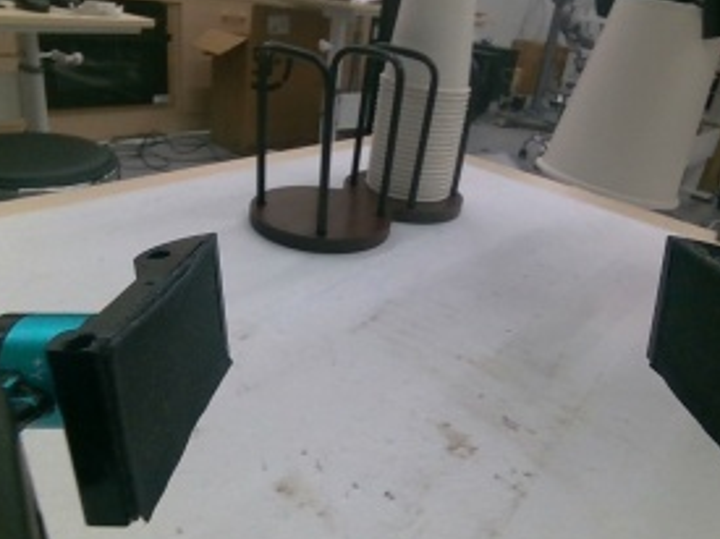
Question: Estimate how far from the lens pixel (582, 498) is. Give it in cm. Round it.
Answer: 22 cm

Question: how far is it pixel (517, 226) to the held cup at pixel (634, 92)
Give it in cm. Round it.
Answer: 24 cm

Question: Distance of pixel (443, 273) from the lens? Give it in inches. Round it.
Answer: 15 in

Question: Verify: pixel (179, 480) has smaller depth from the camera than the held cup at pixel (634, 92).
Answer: yes

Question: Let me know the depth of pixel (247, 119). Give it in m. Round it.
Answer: 2.63 m

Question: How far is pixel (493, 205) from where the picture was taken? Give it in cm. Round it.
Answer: 54 cm

